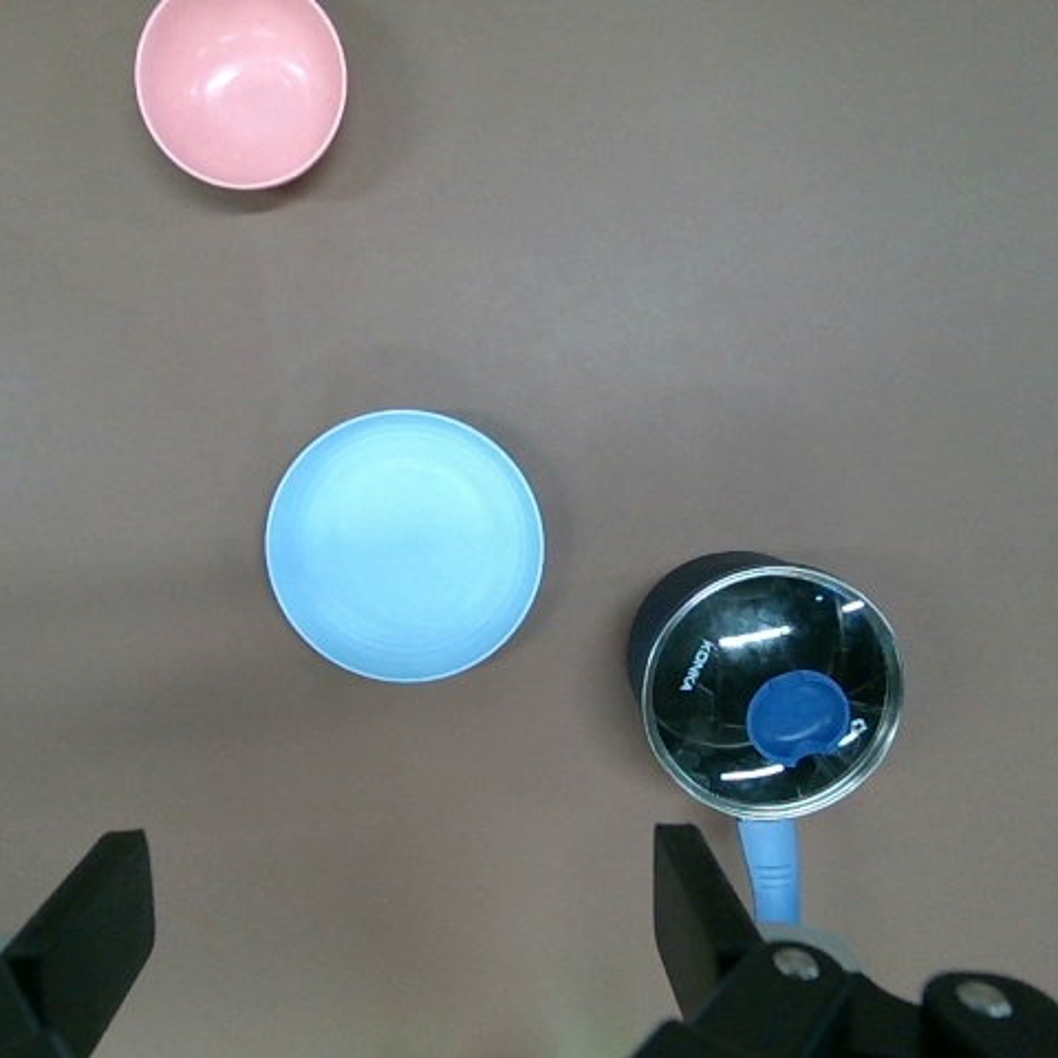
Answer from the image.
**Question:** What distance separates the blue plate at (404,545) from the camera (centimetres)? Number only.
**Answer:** 63.7

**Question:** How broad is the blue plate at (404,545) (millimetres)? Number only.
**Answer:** 201

